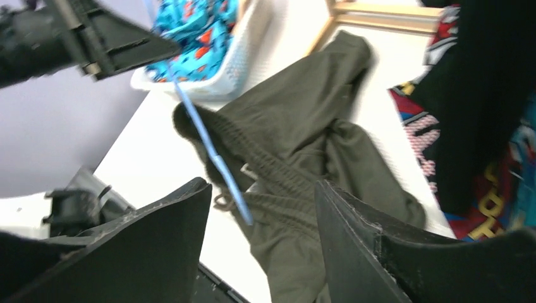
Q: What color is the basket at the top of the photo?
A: White
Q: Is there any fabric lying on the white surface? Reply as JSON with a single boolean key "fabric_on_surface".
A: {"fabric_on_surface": true}
Q: What's the approach-axis offset to the spot at x=296, y=139 from the fingertips? Report lengths in centimeters.
A: 20.0
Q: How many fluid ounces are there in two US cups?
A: 16 fluid ounces
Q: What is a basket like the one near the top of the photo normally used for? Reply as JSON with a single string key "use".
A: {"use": "holding or carrying items"}
